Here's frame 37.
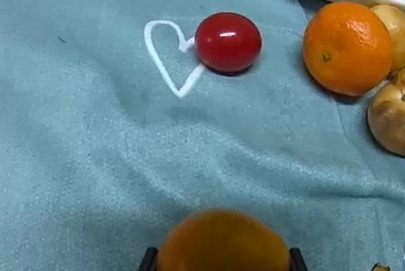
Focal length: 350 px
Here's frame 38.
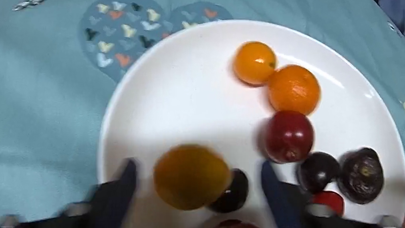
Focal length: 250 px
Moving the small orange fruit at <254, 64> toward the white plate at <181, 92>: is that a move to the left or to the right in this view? Left.
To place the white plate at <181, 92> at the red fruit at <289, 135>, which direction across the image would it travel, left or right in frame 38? Right.
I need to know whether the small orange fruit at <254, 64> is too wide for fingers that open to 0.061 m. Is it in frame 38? Nope.
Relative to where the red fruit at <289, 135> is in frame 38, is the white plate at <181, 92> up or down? Up.
